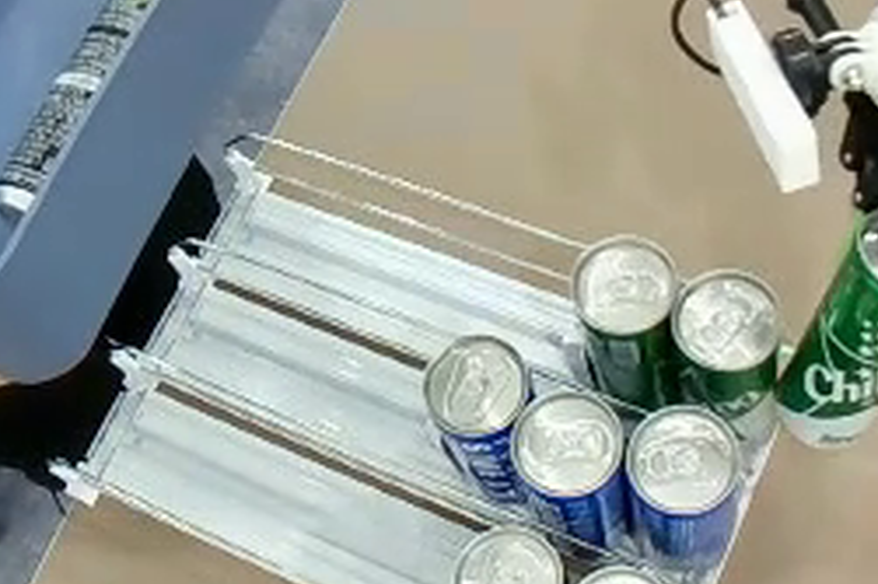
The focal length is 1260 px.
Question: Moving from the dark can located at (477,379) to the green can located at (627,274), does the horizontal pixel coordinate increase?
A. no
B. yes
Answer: B.

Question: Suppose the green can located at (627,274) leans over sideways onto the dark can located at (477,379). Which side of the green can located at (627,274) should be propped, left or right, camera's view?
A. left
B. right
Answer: A.

